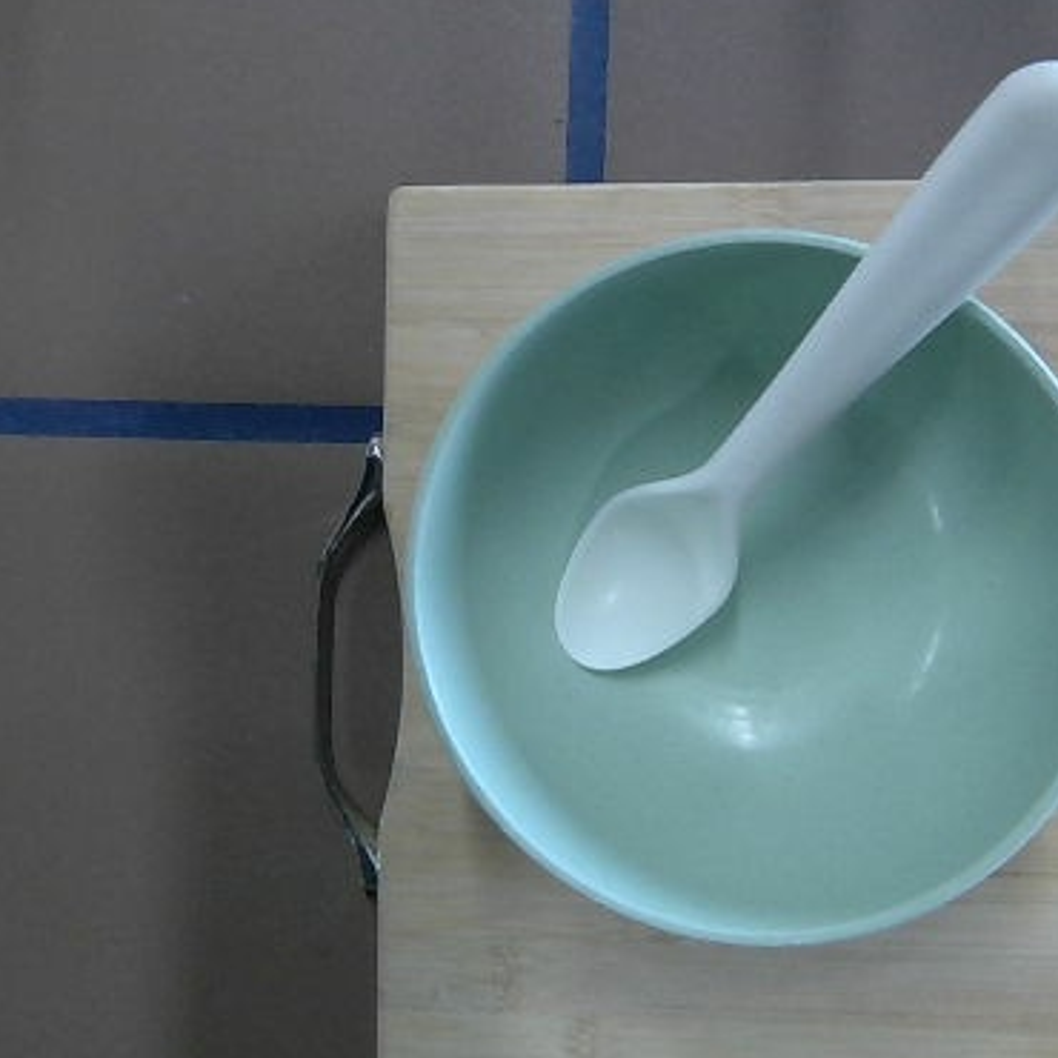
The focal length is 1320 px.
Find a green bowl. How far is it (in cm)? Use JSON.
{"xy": [847, 750], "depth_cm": 28.7}
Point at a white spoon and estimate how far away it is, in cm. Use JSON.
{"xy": [650, 573], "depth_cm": 29.0}
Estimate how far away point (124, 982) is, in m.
0.350
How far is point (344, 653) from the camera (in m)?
0.345
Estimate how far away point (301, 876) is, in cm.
34.6
